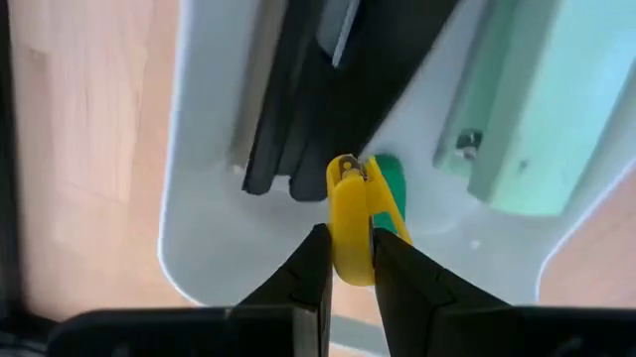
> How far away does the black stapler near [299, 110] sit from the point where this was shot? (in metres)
0.128 m
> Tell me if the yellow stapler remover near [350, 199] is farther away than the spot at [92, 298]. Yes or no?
no
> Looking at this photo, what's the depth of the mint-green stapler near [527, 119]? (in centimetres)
10.3 cm
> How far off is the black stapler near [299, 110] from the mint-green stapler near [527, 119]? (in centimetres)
8.0 cm
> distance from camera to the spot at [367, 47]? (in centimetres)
11.3 cm
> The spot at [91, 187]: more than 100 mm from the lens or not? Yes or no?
yes
